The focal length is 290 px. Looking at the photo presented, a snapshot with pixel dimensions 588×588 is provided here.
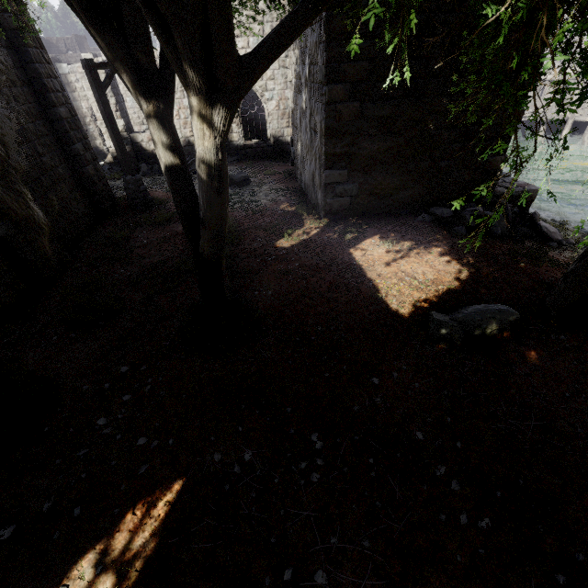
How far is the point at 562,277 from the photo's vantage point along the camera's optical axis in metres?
5.10

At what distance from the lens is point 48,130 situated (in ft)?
29.9

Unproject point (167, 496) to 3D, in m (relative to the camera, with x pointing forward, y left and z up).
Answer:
(3.42, 1.47, -2.36)

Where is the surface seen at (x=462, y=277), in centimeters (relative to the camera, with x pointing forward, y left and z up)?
(657, -377, 38)

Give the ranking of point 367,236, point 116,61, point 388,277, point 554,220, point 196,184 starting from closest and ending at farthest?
point 116,61, point 388,277, point 367,236, point 554,220, point 196,184

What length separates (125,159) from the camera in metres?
11.1

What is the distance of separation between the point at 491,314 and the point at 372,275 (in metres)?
2.58

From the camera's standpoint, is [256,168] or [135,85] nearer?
[135,85]

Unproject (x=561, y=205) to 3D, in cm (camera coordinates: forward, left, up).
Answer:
(1452, -1322, 438)

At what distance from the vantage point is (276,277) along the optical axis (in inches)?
280

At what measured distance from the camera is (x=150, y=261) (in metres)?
8.23

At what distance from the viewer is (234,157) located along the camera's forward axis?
1788cm

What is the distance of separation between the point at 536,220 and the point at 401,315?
7440 mm

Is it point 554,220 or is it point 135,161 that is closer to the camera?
point 554,220

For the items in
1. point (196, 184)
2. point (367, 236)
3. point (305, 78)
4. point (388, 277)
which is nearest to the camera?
point (388, 277)

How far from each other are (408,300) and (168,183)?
4869mm

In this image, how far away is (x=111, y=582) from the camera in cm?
285

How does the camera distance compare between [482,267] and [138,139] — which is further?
[138,139]

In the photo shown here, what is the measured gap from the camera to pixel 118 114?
52.4ft

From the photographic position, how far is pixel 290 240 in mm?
8633

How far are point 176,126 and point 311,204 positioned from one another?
1184cm

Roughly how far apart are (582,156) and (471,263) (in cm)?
2671

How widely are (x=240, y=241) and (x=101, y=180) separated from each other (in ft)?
22.7
